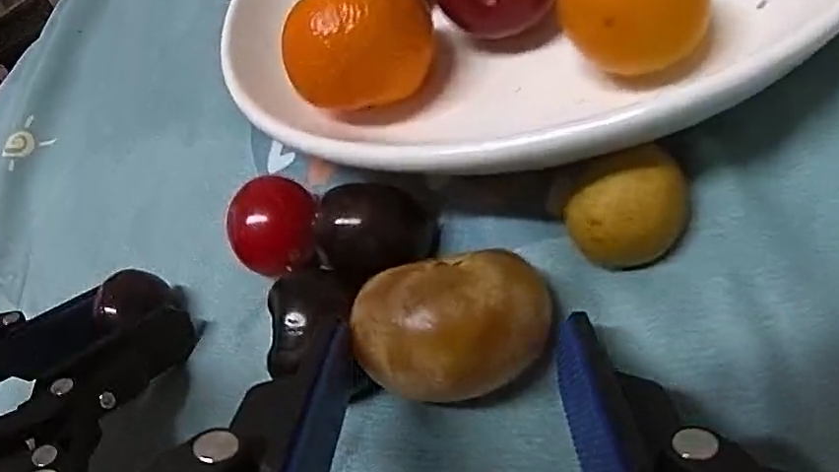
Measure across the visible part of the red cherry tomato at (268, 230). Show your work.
Real size: about 2.9 cm
Opposite edges: (263, 277), (275, 174)
Size in pixels = sqrt((275 - 263)^2 + (277 - 174)^2) = 104 px
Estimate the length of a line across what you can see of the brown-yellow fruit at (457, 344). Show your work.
Real size: about 2.9 cm
Opposite edges: (441, 259), (468, 400)
Size in pixels = sqrt((468 - 441)^2 + (400 - 259)^2) = 144 px
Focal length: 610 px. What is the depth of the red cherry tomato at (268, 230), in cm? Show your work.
Depth = focal length * real size / size in pixels = 610 * 2.9 / 104 = 17.0 cm
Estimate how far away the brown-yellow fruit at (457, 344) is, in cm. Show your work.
Depth = focal length * real size / size in pixels = 610 * 2.9 / 144 = 12.3 cm
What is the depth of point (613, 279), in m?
0.13
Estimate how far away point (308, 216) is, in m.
0.16
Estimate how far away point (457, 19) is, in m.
0.17
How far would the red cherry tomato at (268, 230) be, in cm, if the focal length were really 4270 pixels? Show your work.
Depth = focal length * real size / size in pixels = 4270 * 2.9 / 104 = 119.1 cm
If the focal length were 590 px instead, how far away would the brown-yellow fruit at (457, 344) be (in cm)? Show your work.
Depth = focal length * real size / size in pixels = 590 * 2.9 / 144 = 11.9 cm
